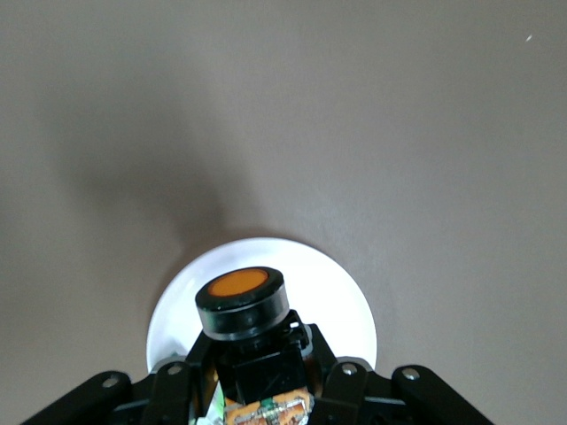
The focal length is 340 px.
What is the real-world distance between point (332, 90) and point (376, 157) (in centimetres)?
6.6

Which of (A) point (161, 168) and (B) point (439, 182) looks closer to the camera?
(A) point (161, 168)

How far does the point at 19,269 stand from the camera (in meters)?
0.272

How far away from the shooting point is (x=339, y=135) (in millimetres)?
286

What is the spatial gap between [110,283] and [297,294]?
15.3 centimetres

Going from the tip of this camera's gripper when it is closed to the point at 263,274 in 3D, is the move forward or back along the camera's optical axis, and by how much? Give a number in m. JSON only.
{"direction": "back", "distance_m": 0.020}

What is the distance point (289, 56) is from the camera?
27.8cm

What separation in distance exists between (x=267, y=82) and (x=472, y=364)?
0.307 metres

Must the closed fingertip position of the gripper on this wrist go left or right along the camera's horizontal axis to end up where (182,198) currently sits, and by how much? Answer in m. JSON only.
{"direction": "left", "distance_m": 0.073}

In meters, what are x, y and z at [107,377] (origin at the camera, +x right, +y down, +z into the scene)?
(-0.056, 0.052, 0.108)

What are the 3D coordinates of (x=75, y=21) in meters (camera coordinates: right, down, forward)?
(-0.163, -0.149, 0.263)

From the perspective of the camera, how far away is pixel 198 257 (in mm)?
281

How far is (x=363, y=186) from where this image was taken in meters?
0.290

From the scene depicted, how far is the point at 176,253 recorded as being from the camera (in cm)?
28.0

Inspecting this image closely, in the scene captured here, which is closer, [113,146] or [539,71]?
[113,146]

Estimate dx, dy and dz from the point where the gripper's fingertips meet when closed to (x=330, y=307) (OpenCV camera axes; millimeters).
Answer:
(49, 19, 123)

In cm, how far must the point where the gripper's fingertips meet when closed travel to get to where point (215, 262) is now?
11.8

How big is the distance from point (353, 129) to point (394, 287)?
140 mm

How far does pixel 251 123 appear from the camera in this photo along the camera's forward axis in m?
0.279

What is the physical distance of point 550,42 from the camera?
29.5 centimetres

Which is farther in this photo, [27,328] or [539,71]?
[539,71]

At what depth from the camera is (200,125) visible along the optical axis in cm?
27.6

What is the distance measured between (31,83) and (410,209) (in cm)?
32.1

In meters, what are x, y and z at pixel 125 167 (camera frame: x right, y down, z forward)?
(-0.128, -0.037, 0.273)
